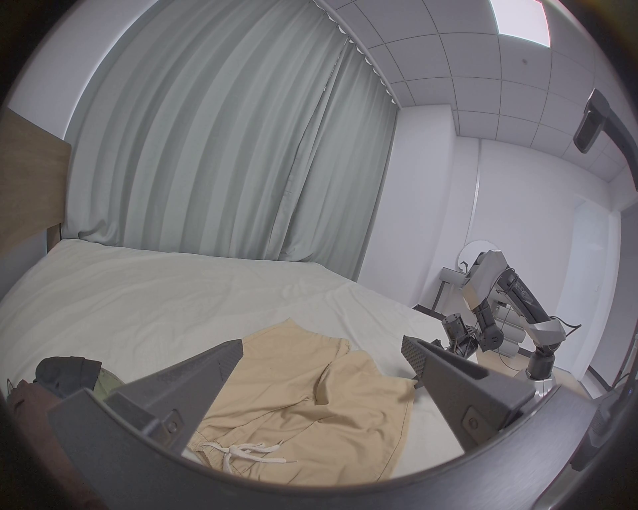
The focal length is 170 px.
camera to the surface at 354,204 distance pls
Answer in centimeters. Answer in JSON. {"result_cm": 191}
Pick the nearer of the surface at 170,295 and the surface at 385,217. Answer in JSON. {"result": "surface at 170,295"}
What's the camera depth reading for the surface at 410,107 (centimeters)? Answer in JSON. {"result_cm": 191}
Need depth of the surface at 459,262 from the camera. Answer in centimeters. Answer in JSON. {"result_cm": 205}
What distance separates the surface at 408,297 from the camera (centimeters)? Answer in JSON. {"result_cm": 201}
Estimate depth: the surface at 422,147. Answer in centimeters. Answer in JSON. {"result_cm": 187}
